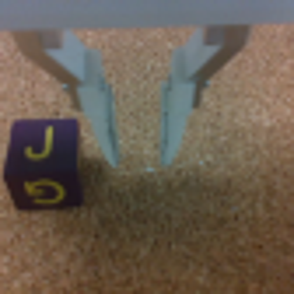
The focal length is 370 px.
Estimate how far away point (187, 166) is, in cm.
22.0
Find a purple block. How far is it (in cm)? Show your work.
Position in the image: (40, 173)
Edges: (43, 120), (43, 208)
Apparent size = 208 - 120 = 88 px
True size ≈ 4.5 cm
Depth = focal length · true size / apparent size = 370 · 4.5 / 88 = 18.9 cm
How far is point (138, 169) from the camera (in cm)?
21.7
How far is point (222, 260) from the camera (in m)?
0.182
